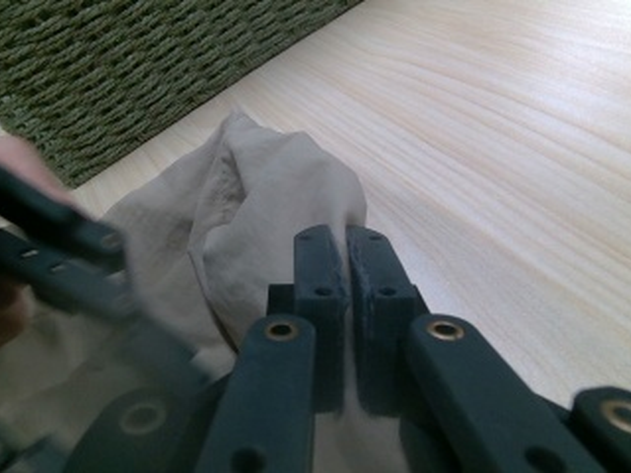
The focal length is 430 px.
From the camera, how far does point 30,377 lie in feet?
0.64

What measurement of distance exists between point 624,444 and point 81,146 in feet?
1.07

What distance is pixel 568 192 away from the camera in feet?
0.65

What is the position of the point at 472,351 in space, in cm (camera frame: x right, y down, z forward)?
(2.4, 1.8, 6.6)

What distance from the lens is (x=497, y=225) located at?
0.20 metres

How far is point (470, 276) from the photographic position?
184 mm

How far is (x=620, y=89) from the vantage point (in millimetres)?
226

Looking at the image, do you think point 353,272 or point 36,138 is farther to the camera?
point 36,138

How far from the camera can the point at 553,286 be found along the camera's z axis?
0.566ft

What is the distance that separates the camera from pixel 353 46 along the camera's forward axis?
1.055 ft

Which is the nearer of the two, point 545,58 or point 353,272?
point 353,272

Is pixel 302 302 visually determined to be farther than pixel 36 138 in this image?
No

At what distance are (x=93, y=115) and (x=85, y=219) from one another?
0.19 meters

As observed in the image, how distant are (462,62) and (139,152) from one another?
0.23 meters

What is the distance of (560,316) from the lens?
0.541 feet

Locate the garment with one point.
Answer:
[267,198]

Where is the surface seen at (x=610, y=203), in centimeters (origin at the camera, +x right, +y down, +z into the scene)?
(12.7, -1.4, 18.8)
